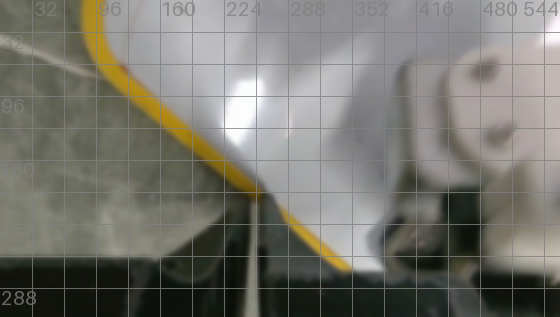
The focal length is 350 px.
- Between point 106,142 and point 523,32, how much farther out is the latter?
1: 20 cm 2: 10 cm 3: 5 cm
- 3
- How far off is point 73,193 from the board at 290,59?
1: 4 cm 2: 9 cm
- 2
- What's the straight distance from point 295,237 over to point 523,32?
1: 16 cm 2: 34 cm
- 1
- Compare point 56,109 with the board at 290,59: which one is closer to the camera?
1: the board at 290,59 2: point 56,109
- 2
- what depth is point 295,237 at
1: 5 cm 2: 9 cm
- 2
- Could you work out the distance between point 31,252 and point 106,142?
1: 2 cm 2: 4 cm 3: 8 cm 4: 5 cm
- 4
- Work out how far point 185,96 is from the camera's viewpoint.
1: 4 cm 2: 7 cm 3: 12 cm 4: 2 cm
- 3
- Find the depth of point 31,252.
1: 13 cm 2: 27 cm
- 1
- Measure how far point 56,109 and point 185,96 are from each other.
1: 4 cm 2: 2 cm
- 1
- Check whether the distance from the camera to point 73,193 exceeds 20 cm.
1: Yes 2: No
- 2
